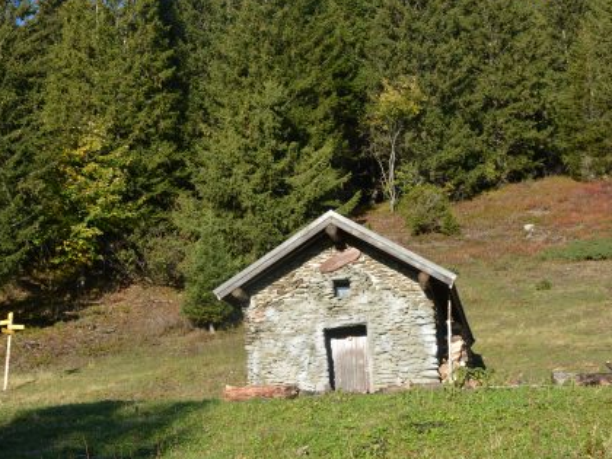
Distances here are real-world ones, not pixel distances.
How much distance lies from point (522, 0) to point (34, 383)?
1946 inches

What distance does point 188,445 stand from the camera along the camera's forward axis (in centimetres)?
1216

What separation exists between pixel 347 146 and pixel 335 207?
38.6 feet

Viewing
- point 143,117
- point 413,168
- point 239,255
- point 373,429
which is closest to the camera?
point 373,429

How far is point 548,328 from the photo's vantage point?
1105 inches

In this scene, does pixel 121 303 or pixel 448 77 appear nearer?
pixel 121 303

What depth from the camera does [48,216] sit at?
3733 centimetres

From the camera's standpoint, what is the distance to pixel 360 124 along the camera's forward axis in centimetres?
5451

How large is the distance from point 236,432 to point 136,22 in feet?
124

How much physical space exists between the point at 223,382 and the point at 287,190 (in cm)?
1752

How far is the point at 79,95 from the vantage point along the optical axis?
141 ft

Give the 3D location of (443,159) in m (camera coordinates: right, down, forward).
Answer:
(9.22, -4.69, 51.08)

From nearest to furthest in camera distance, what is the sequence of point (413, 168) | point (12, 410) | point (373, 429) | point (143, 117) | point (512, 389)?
point (373, 429) < point (512, 389) < point (12, 410) < point (143, 117) < point (413, 168)

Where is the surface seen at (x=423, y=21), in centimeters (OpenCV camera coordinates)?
(840, -1493, 5427)

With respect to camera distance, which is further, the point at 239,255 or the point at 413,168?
the point at 413,168

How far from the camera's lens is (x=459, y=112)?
5301 cm

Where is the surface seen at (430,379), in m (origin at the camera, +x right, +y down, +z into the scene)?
(2.98, 3.59, 18.42)

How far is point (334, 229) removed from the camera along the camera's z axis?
61.3 ft

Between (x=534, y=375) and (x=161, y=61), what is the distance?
3177cm

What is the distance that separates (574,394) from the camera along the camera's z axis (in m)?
13.2

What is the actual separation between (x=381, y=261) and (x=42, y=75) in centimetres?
3592

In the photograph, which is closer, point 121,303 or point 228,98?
point 121,303

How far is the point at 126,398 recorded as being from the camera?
875 inches
